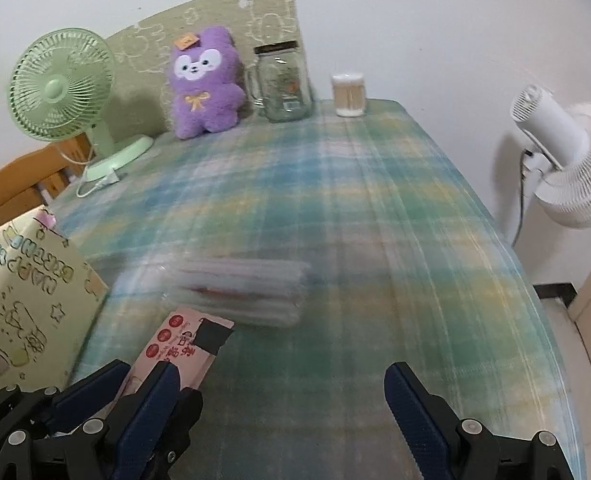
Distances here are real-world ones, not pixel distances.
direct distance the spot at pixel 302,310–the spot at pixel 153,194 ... 0.273m
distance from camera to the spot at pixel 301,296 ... 0.185m
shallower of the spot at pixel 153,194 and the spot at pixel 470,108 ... the spot at pixel 153,194
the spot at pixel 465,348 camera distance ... 0.138m
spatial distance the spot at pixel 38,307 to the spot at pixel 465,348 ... 0.267m
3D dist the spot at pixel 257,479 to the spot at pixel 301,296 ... 0.113m
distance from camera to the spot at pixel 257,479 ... 0.102m
